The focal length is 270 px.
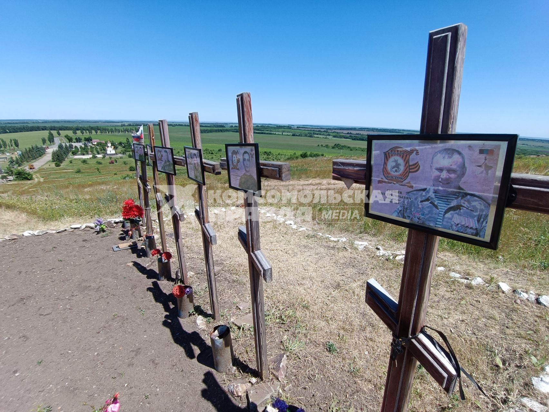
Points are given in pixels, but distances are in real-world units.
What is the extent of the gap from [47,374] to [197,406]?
1885mm

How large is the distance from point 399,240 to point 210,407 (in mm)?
5344

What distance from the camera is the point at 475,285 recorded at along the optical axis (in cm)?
433

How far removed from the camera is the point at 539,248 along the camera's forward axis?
5.13 metres

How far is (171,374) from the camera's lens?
3066mm

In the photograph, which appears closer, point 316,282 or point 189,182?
point 316,282

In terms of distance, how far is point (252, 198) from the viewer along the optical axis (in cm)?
251

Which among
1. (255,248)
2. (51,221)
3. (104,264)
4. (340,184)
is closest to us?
(255,248)

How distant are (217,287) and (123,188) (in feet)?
41.0

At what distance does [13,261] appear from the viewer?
604 centimetres

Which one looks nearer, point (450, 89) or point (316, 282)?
point (450, 89)

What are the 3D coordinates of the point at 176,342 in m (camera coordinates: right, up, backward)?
(-1.32, -1.84, -3.58)

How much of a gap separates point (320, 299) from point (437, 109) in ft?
12.0

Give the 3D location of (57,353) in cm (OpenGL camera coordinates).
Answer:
(-277, -189, -338)

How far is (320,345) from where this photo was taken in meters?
3.36

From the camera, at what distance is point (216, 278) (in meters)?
5.16

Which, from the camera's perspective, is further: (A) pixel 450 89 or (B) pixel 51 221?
(B) pixel 51 221

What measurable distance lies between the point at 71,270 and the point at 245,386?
192 inches

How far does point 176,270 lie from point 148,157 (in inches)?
93.2

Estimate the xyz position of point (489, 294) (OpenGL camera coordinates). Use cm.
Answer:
(332, -136, -410)

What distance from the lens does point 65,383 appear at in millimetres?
2963

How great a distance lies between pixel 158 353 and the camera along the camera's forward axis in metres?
3.37

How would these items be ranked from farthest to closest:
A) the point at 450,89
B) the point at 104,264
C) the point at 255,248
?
1. the point at 104,264
2. the point at 255,248
3. the point at 450,89
